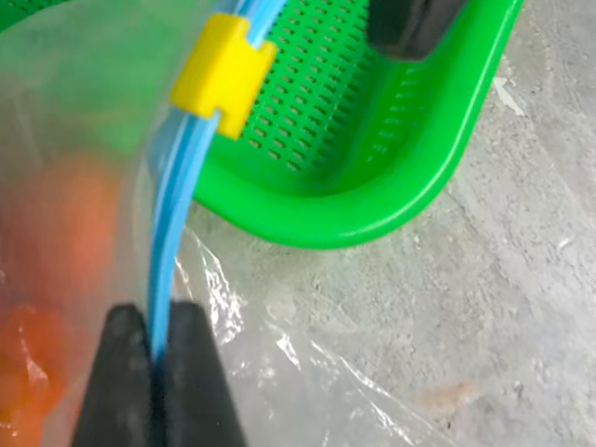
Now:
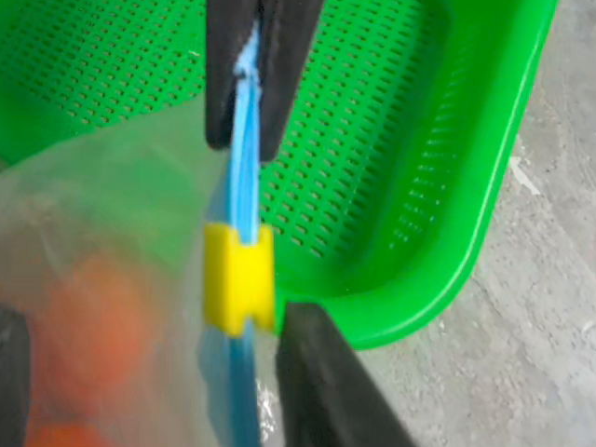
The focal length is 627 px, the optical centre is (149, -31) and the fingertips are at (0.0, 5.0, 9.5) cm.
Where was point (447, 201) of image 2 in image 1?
[430, 109]
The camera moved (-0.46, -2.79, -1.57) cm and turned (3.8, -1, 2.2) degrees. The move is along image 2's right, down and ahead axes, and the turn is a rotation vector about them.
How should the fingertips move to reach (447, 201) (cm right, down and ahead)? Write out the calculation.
Match in image 1: (430, 109)
Lens distortion: small, but non-square pixels can throw off triangulation
Depth ~ 26.6 cm
Right of the camera ~ 12.7 cm
Down from the camera ~ 9.2 cm
Offset = (right, down, depth) - fingertips = (12.7, 9.2, 26.6) - (0.0, 5.0, 9.5) = (12.7, 4.2, 17.1) cm
Between the fingers? no
